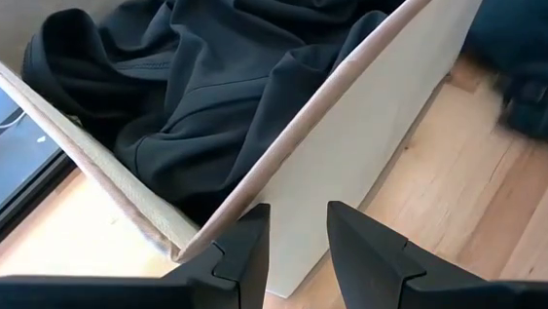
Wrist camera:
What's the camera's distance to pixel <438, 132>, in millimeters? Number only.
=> 309
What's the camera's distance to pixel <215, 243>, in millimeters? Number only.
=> 73
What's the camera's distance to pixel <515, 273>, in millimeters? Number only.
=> 247
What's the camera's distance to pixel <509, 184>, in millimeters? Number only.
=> 276
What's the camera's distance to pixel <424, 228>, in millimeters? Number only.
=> 273
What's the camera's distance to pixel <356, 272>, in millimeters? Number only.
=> 79
